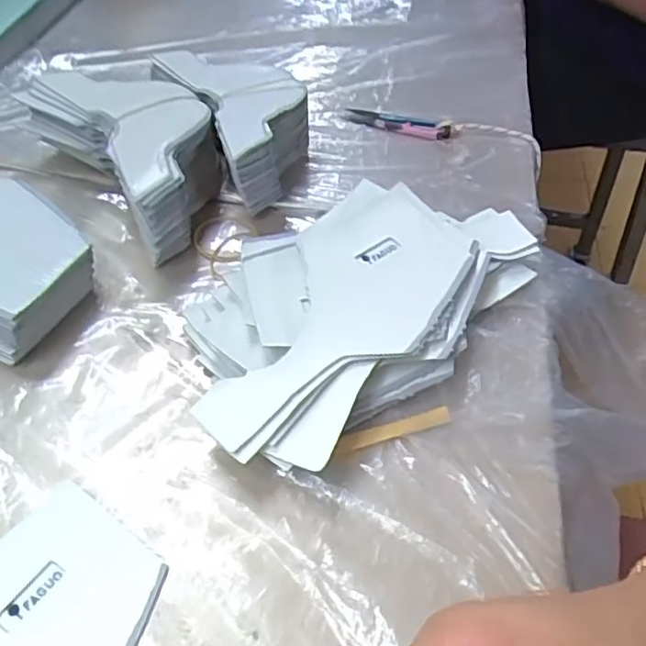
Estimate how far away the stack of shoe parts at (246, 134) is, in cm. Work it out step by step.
Endpoints: (165, 52), (274, 204)
Actual span ≈ 15.8 cm
Apparent span = √((274 − 165)² + (204 − 52)²) = 187 px
Focal length ≈ 630 px
Depth = focal length × actual span / apparent span = 630 × 15.8 / 187 = 53.2 cm
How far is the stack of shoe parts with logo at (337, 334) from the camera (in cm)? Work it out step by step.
Endpoints: (207, 432), (511, 211)
Actual span ≈ 24.9 cm
Apparent span = √((511 − 207)² + (432 − 211)²) = 376 px
Depth = focal length × actual span / apparent span = 630 × 24.9 / 376 = 41.7 cm
